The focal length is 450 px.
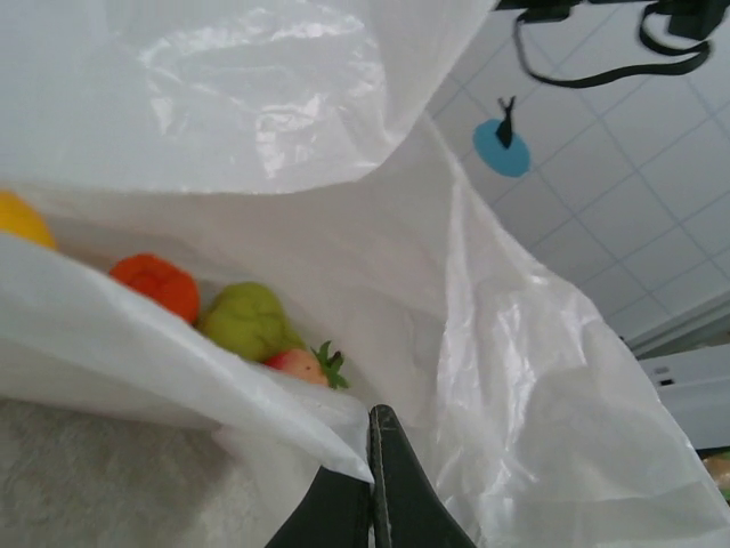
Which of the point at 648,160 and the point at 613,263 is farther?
the point at 613,263

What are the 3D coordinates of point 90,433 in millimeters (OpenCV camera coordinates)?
(-157, 90, 255)

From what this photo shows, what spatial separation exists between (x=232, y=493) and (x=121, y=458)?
0.07m

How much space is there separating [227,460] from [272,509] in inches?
1.79

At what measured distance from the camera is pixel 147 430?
0.28 m

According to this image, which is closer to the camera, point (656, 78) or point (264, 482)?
point (264, 482)

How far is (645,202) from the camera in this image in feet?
1.78

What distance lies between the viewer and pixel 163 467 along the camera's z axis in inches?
10.63

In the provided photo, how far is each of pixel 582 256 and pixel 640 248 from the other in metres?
0.07

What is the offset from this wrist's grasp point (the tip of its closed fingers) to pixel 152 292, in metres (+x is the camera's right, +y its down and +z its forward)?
(-0.135, -0.022, 0.185)

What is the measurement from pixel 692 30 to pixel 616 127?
34.9 centimetres

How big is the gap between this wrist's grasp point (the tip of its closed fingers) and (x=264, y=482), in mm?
246

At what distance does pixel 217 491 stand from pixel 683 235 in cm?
59.5

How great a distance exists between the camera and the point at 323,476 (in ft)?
0.21

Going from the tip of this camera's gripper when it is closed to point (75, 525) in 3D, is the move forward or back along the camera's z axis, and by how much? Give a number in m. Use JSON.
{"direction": "forward", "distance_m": 0.132}

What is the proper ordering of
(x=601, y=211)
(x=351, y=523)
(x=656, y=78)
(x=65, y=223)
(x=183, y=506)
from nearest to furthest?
1. (x=351, y=523)
2. (x=183, y=506)
3. (x=65, y=223)
4. (x=656, y=78)
5. (x=601, y=211)

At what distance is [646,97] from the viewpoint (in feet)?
1.57

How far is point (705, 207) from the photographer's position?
53.0 centimetres

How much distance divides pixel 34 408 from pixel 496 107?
0.51 meters

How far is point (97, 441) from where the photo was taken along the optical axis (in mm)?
254

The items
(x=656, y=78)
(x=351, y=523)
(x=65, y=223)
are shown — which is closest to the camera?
(x=351, y=523)

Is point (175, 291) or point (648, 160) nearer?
point (175, 291)

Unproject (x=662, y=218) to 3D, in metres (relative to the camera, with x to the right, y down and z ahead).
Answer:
(0.370, -0.071, 0.548)

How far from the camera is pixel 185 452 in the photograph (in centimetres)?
28.3

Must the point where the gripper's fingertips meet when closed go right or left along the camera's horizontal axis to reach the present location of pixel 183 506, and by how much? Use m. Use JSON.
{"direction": "left", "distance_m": 0.109}

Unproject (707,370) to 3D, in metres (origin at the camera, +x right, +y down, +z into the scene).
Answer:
(0.225, 0.062, 0.289)

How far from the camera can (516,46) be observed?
1.557 feet
